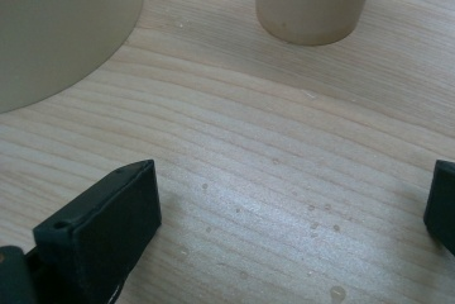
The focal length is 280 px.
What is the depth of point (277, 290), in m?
0.089
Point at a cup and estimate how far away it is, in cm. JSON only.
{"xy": [310, 22], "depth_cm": 12.3}
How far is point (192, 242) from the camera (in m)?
0.095
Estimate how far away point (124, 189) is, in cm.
6.7
